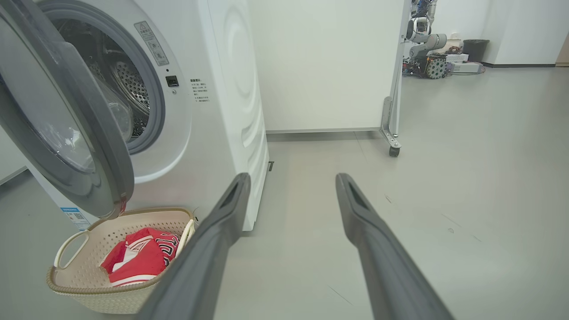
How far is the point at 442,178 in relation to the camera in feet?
2.590

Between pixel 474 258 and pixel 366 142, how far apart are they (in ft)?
2.333

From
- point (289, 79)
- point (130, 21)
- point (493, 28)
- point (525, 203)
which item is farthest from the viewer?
point (493, 28)

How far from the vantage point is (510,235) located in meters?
0.566

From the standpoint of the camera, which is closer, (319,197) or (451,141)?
(319,197)

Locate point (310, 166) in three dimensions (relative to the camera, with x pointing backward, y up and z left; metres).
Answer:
(-0.990, 0.057, -0.121)

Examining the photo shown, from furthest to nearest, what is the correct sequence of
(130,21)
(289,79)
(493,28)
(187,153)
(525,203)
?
(493,28) > (289,79) > (525,203) > (187,153) > (130,21)

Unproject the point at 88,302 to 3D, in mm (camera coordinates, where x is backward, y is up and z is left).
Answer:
(-456, -270, 426)

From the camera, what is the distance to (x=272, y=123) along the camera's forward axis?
1.095 m

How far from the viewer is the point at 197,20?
36.9 centimetres

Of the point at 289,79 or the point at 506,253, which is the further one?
the point at 289,79

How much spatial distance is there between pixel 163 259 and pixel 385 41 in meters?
1.045

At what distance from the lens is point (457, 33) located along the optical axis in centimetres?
225.6

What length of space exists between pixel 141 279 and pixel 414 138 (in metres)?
1.217

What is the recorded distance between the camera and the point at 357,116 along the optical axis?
1.018 meters

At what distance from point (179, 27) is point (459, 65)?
267.2 centimetres

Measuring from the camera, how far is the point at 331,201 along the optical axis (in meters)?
0.777

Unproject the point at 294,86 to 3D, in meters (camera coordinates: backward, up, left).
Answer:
(-0.979, 0.413, -0.048)

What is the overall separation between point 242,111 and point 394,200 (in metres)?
0.571

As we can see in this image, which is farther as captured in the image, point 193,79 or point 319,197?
point 319,197

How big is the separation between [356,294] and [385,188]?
42.4 cm

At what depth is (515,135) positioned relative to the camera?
101.0 centimetres

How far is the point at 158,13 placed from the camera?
362mm
